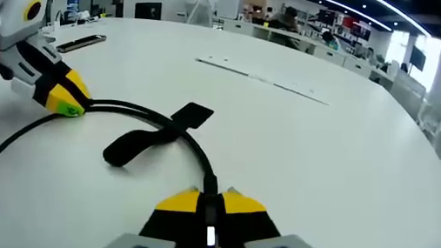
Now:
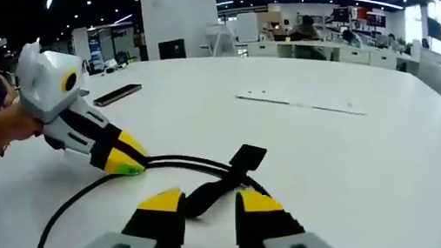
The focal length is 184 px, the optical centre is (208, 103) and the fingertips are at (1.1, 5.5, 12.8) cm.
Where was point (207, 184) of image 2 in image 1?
[139, 131]
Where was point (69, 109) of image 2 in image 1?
[26, 41]
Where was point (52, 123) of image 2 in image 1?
[7, 50]
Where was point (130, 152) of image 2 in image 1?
[74, 92]
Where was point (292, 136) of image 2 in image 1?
[244, 104]
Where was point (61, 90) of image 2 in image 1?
[22, 18]
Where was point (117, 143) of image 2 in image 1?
[64, 80]
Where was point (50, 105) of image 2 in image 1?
[9, 31]
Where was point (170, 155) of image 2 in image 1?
[113, 100]
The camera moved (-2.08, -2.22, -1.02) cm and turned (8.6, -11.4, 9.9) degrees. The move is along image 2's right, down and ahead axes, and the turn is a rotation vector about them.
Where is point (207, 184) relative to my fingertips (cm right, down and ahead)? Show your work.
Match in image 1: (139, 131)
Lens distortion: too large to triangulate
Estimated depth ~ 15.6 cm
Right of the camera ~ -0.2 cm
Down from the camera ~ 7.4 cm
From the fingertips = (right, down, depth) - fingertips = (-0.2, 7.4, 15.6) - (1.1, 5.5, 12.8) = (-1.3, 1.9, 2.8) cm
Is that point where the fingertips would close? no
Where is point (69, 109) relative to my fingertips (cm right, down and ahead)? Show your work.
Match in image 1: (26, 41)
Lens distortion: too large to triangulate
Estimated depth ~ 18.1 cm
Right of the camera ~ -17.5 cm
Down from the camera ~ 0.7 cm
From the fingertips = (right, down, depth) - fingertips = (-17.5, 0.7, 18.1) - (1.1, 5.5, 12.8) = (-18.6, -4.8, 5.3) cm
Is that point where the fingertips would close? no
